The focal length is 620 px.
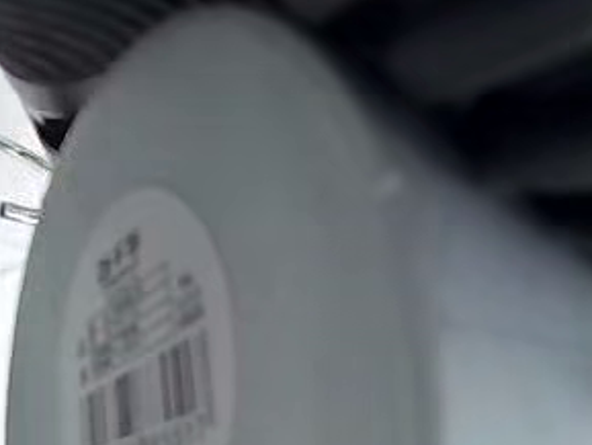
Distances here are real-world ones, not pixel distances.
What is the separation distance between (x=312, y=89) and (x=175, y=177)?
2.1 cm

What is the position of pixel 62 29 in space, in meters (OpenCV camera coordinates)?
(-0.029, -0.023, 0.084)

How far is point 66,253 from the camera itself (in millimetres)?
89

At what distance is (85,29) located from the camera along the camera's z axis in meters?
0.08

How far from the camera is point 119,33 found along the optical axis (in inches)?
3.24

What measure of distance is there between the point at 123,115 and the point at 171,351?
31mm

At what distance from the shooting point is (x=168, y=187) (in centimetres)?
7.3

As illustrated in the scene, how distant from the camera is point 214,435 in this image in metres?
0.06

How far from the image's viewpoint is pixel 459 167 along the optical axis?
5.9cm

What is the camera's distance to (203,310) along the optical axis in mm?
66

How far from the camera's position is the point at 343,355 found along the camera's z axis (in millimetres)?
53

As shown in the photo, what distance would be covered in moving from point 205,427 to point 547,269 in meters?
0.04

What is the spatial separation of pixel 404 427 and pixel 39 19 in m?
0.07

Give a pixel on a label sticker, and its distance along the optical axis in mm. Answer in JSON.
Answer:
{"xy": [142, 386], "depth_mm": 72}

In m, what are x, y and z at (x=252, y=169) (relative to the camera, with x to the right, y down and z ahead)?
(-0.004, -0.005, 0.064)
